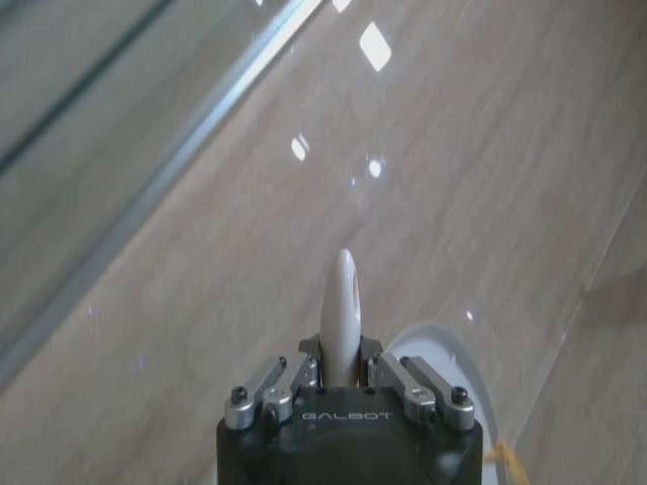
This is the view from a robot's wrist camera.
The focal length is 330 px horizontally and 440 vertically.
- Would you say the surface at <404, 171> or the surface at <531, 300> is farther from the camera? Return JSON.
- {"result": "surface at <531, 300>"}
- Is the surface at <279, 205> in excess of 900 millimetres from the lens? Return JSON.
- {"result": false}
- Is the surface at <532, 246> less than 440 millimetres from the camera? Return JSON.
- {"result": false}
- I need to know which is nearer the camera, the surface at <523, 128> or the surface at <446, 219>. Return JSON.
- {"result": "surface at <446, 219>"}
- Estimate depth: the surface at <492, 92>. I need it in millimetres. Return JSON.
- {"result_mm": 768}
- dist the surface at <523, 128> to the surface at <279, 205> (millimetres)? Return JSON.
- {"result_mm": 629}
